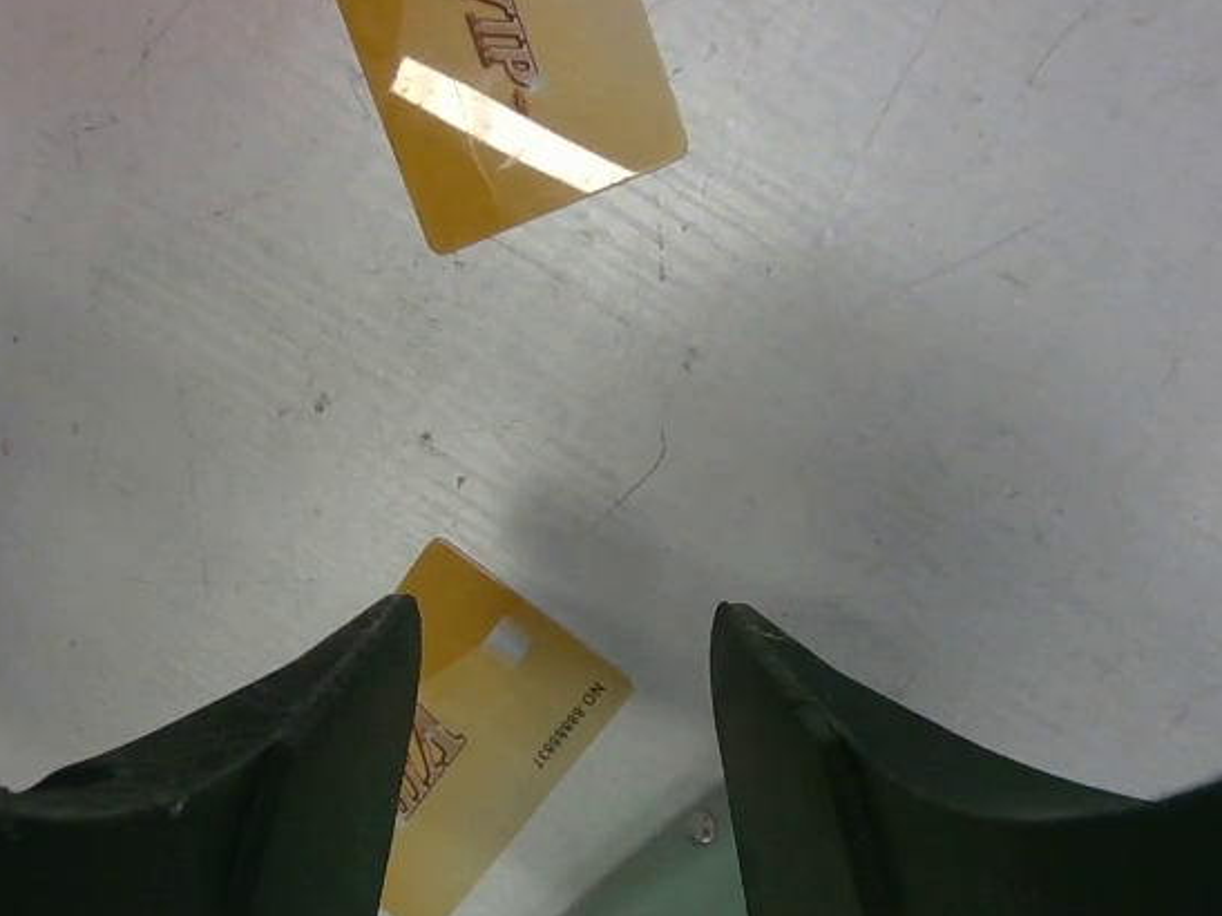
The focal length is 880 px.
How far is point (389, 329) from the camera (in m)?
0.18
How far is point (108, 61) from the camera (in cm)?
17.7
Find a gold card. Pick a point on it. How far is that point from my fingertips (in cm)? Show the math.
Where the fingertips would meet: pixel (563, 617), depth ≈ 14.9 cm
Gold card: pixel (519, 86), depth ≈ 16.5 cm
Forward = object depth − fingertip depth = 16.5 − 14.9 = 1.6 cm
Right of the fingertips ≈ -0.9 cm
Down from the fingertips ≈ -9.8 cm
Distance = √(forward² + right² + down²) = √(1.6² + (-0.9)² + (-9.8)²) = 10.0 cm
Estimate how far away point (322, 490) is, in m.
0.19
